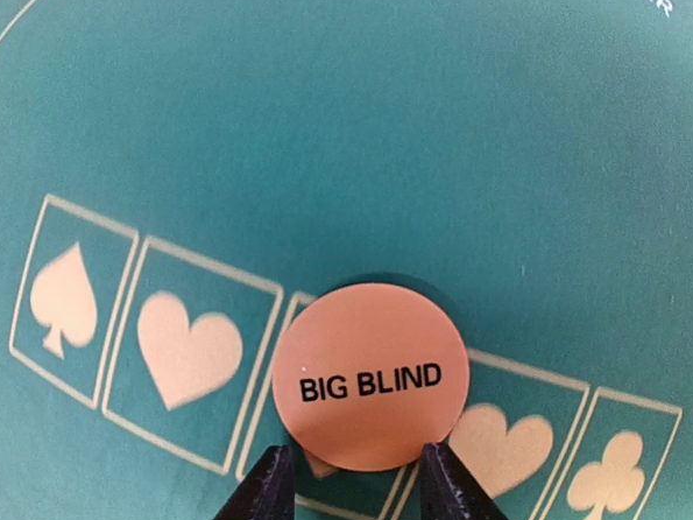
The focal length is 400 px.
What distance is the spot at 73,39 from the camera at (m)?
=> 0.107 m.
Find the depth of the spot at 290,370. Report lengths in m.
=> 0.093 m.
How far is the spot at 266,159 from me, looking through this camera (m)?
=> 0.101 m.
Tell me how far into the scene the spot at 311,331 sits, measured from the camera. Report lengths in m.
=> 0.094 m.
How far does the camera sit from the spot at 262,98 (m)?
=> 0.103 m.
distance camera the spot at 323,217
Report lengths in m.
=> 0.100 m.
